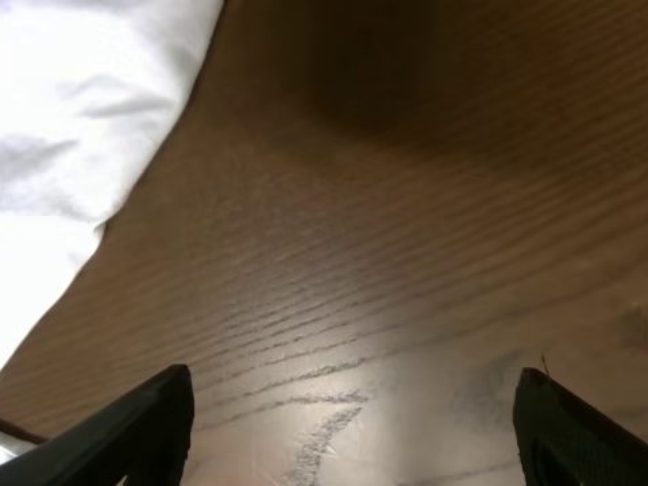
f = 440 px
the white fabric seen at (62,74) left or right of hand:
Left
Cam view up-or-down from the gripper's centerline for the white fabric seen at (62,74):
Up
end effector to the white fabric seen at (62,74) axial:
12.3 cm
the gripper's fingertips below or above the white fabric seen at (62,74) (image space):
Below
